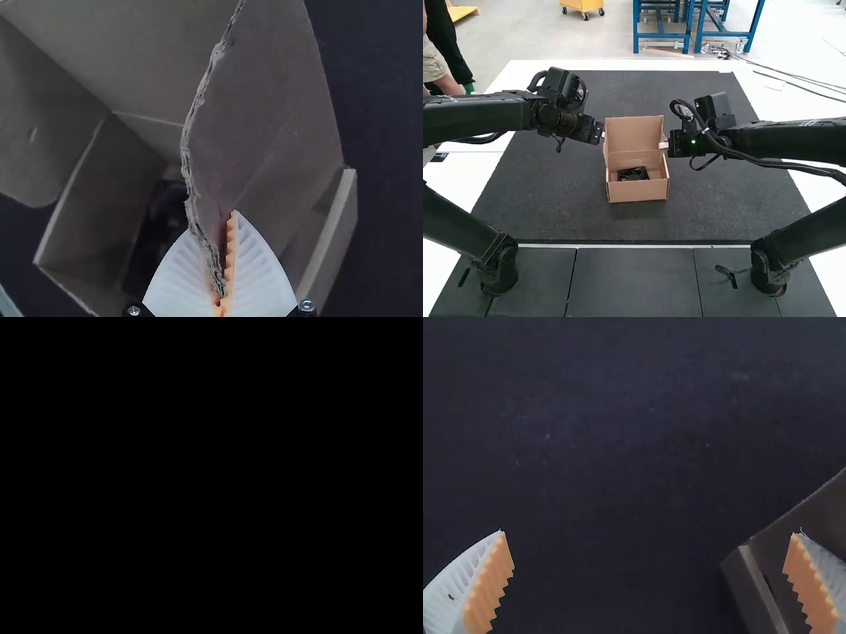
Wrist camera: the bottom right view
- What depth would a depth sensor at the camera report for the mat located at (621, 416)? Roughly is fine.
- Maybe 32 cm.
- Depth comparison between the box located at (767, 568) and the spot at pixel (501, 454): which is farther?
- It's the spot at pixel (501, 454).
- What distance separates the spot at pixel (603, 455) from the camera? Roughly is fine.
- That's 31 cm.
